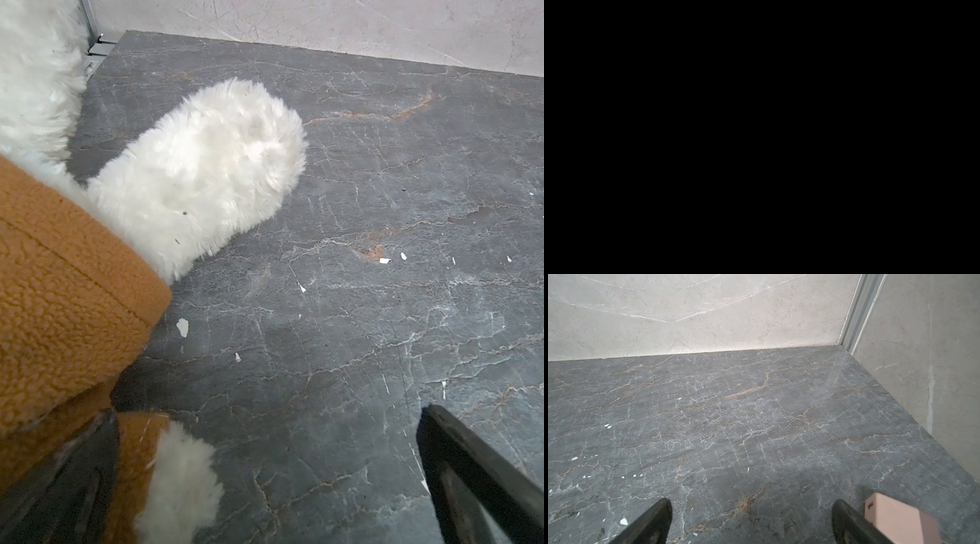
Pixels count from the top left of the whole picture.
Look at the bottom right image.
What distance separates the surface at <624, 402> from the camera? I need it in inches. Answer in a sentence.
=> The camera sees the surface at <624, 402> at a depth of 10.5 inches.
Need the closer of the surface at <890, 391> and the small pink block @ <895, 522> to the camera. Answer in a sentence.
=> Weighing the surface at <890, 391> against the small pink block @ <895, 522> for camera distance, the nearer is the small pink block @ <895, 522>.
Please compute the straight-line distance between the surface at <826, 530> and the small pink block @ <895, 522>. I need it in inches. Reply in plain English.
=> Straight-line distance, the surface at <826, 530> to the small pink block @ <895, 522>: 2.2 inches.
depth check: the surface at <850, 295> vs the surface at <938, 279>, which is farther
Answer in a sentence.
=> When the surface at <850, 295> and the surface at <938, 279> are compared by camera distance, the farther is the surface at <850, 295>.
how far is the surface at <890, 391> from the surface at <938, 279> in real life
I need it in inches. Answer in a sentence.
=> The surface at <938, 279> and the surface at <890, 391> sit about 6.9 inches from each other.
